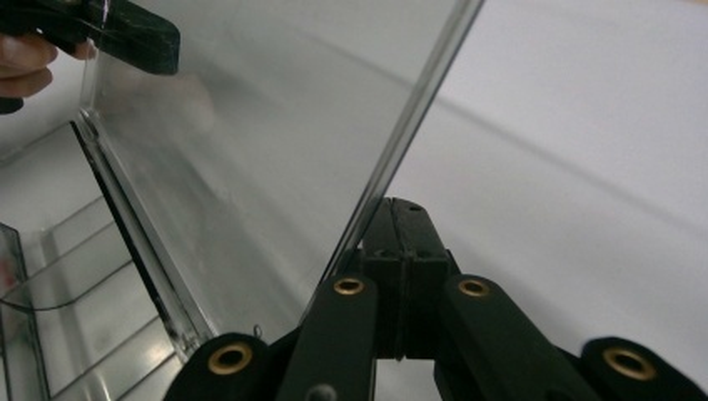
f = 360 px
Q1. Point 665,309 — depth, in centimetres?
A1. Estimated at 12.3 cm.

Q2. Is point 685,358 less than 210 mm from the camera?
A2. yes

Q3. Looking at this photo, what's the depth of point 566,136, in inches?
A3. Close to 6.8 in.

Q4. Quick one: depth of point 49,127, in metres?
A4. About 0.269 m from the camera.

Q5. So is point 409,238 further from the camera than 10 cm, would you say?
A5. no

